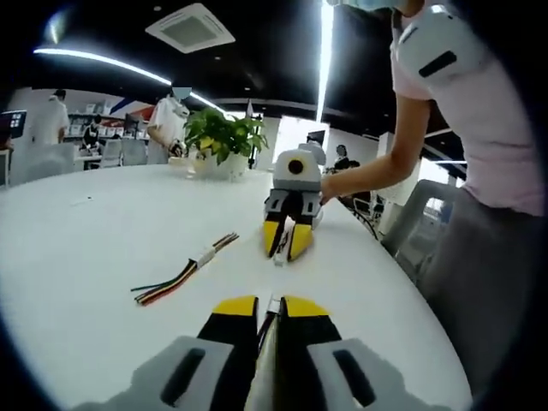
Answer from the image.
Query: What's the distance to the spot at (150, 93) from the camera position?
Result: Approximately 3727 millimeters.
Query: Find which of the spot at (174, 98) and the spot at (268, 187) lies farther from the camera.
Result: The spot at (174, 98).
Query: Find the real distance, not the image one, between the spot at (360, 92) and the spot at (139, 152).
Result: Approximately 4076 millimeters.
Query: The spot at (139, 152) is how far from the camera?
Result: Approximately 1843 millimeters.
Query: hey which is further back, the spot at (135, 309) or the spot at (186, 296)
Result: The spot at (186, 296).
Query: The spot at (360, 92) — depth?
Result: Approximately 2778 millimeters.
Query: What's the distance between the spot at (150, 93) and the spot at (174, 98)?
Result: Approximately 4787 millimeters.
